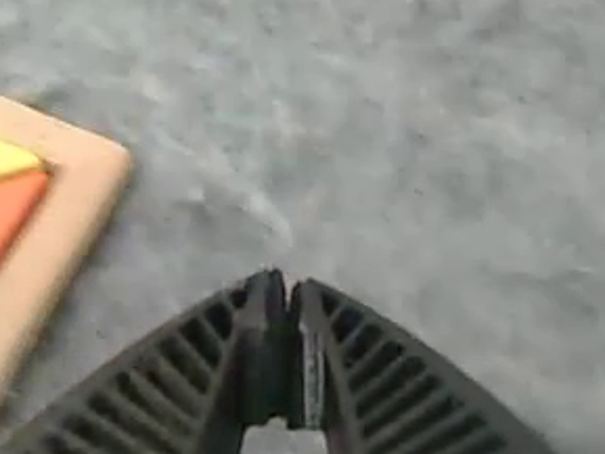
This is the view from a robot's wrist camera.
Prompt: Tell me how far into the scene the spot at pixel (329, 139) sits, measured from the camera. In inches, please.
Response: 7.9 in.

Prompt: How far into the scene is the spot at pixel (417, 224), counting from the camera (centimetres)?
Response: 19.5 cm.

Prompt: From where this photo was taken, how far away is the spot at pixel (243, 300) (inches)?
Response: 4.9 in.

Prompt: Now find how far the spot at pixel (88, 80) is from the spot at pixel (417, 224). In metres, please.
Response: 0.075 m.

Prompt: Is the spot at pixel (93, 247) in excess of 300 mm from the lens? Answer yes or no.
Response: No.

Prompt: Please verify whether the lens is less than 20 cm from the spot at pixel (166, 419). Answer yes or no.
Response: Yes.

